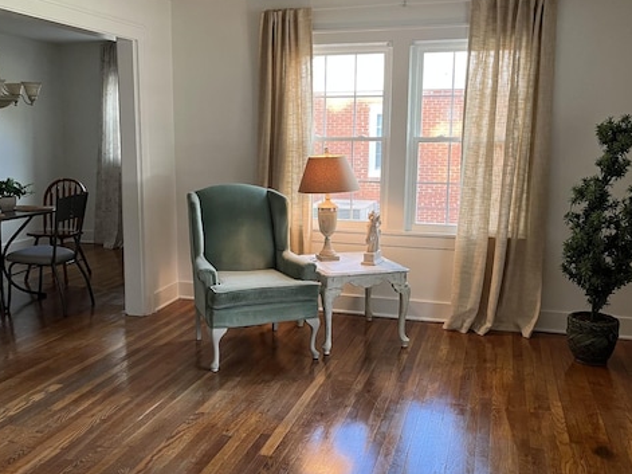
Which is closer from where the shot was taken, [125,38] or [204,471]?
[204,471]

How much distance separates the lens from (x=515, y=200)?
4.41 metres

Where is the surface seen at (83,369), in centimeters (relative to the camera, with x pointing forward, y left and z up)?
(370, 142, -81)

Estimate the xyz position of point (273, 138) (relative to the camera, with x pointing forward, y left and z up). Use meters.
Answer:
(4.86, 0.34, 0.77)

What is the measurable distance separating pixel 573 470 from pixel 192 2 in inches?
168

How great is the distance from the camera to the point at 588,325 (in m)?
3.91

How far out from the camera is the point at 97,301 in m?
5.25

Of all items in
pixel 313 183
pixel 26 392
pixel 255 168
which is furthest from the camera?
pixel 255 168

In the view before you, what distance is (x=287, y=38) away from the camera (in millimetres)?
4726

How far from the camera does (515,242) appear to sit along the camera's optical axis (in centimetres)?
447

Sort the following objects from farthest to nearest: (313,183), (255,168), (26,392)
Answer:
(255,168)
(313,183)
(26,392)

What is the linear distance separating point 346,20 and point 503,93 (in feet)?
4.23

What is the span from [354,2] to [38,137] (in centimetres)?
470

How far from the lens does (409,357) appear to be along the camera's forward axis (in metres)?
4.05

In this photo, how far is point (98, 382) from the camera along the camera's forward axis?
3.52m

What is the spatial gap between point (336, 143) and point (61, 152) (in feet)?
15.0

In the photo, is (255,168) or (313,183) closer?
(313,183)

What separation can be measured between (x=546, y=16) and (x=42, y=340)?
411 centimetres

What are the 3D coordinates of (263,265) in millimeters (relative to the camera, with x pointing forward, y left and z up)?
(4395, 376, -201)

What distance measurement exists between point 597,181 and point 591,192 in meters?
0.09

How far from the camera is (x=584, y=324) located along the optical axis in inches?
155

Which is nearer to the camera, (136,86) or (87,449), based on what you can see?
(87,449)

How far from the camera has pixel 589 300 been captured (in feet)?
13.1
